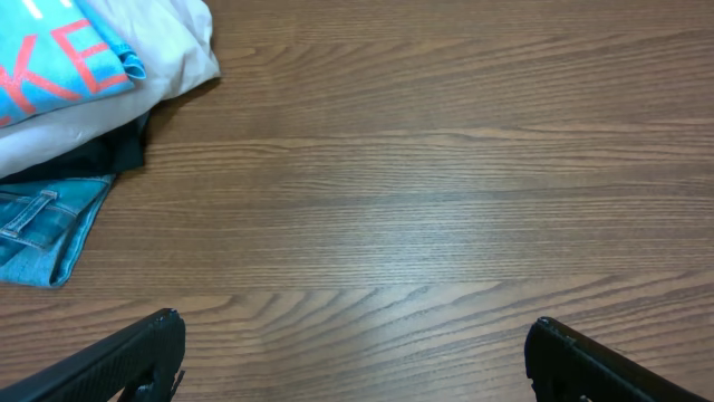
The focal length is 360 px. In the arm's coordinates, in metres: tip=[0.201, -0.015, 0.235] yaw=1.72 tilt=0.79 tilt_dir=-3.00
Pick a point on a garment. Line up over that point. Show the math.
Garment: pixel (172, 48)
Spot straight below the gripper: (352, 328)
Offset right in the picture ≈ -0.179 m
Offset up in the picture ≈ 0.253 m
Picture right, in the arm's axes = (cos(yaw), sin(yaw)) = (cos(1.72), sin(1.72)) = (-0.149, 0.989)
Picture up, in the arm's axes = (-sin(yaw), cos(yaw)) = (-0.989, -0.149)
Move = offset right × picture right + offset up × picture up = -0.179 × (-0.149, 0.989) + 0.253 × (-0.989, -0.149) = (-0.224, -0.215) m
New position = tip + move = (0.201, -0.015) + (-0.224, -0.215) = (-0.023, -0.230) m
Length of the move = √((-0.224)² + (-0.215)²) = 0.310 m
Lined up to begin with (within 0.02 m)? 0.310 ≥ 0.02, so no
